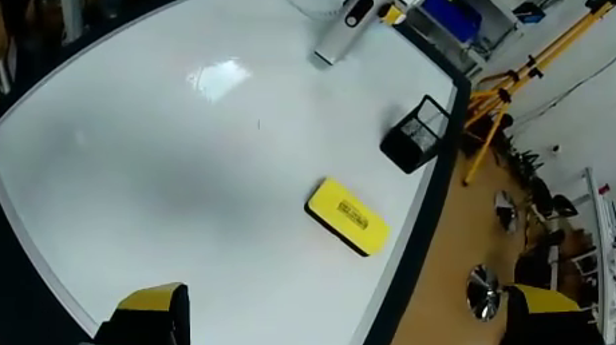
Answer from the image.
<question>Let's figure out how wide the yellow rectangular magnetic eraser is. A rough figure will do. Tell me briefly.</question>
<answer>0.05 meters</answer>
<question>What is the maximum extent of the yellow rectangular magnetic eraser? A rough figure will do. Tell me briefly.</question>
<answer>Estimated 0.11 meters.</answer>
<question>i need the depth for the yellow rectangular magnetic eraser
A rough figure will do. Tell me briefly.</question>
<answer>The depth is 0.35 meters.</answer>
